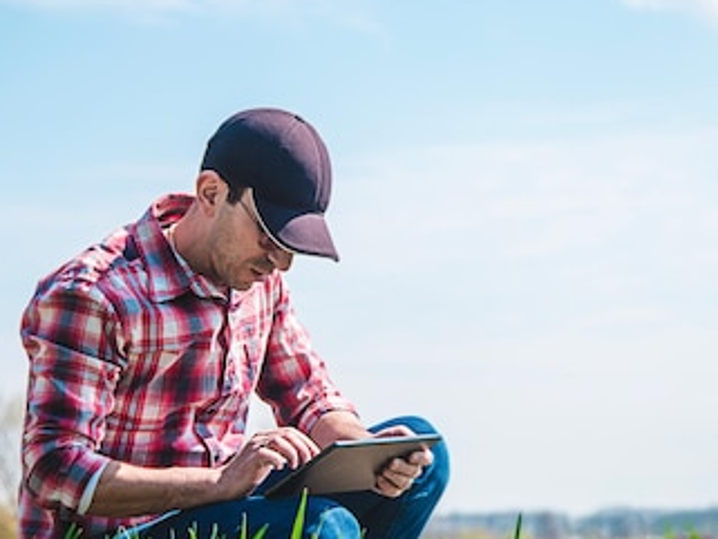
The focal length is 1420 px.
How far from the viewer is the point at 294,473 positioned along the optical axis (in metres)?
3.81

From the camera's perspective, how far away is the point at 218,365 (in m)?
4.17

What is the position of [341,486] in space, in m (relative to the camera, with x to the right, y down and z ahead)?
(-0.05, 0.61, 3.97)

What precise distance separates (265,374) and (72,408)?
100 centimetres

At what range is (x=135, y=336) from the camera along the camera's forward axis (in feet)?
13.0

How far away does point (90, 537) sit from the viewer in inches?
159

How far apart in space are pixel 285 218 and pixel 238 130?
0.94 feet

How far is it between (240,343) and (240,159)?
2.16 feet

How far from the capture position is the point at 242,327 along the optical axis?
4.32 metres

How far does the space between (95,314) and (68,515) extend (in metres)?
0.57

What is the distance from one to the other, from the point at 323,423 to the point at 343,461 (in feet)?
2.30

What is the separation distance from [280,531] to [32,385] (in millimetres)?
788

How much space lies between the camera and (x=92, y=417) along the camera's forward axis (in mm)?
3899

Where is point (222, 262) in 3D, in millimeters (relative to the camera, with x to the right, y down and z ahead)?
(-386, -19, 4025)

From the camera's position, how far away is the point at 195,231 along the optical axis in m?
4.06

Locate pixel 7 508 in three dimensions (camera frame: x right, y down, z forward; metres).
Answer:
(-10.58, 7.21, 42.64)

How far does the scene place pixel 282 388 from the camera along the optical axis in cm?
473

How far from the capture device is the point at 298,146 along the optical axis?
394 cm
